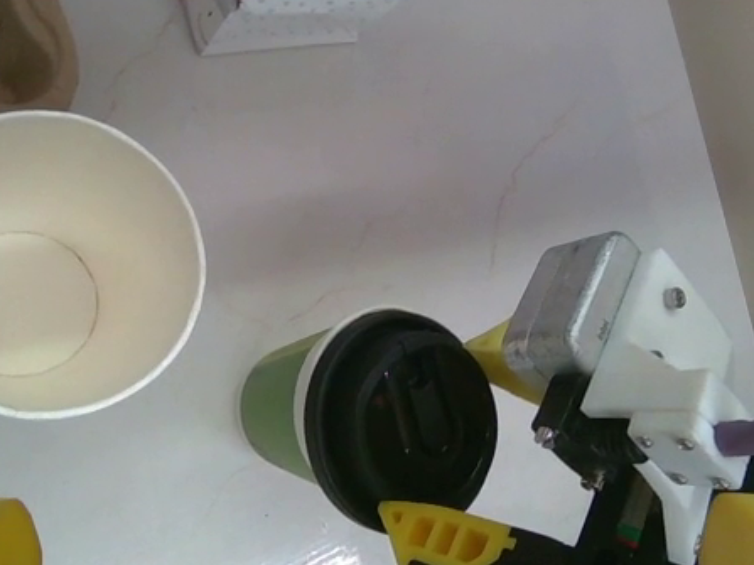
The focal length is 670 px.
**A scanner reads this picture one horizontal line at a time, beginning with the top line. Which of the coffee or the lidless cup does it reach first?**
the lidless cup

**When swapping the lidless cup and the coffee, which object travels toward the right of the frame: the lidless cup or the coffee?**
the lidless cup

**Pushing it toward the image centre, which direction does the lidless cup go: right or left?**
right

